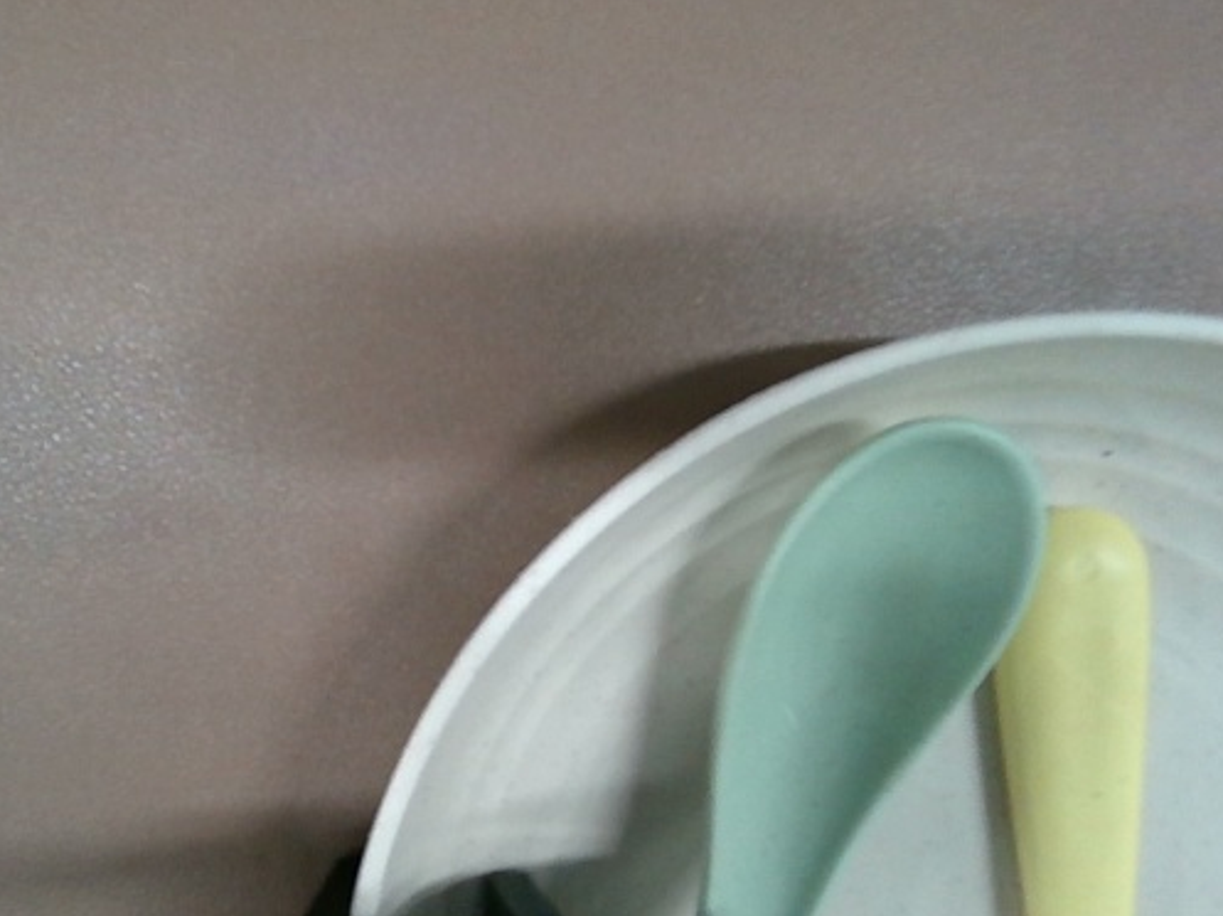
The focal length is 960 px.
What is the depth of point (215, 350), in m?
0.137
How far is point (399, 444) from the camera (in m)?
0.141
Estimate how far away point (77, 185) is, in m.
0.132
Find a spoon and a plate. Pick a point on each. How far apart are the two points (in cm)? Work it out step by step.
Spoon: at (896, 579), depth ~ 12.9 cm
Plate: at (557, 752), depth ~ 14.0 cm
Difference across the image ~ 5.2 cm
Depth difference = 14.0 - 12.9 = 1.1 cm
Total distance = sqrt(difference across the image**2 + depth difference**2) = sqrt(5.2**2 + 1.1**2) = 5.3 cm
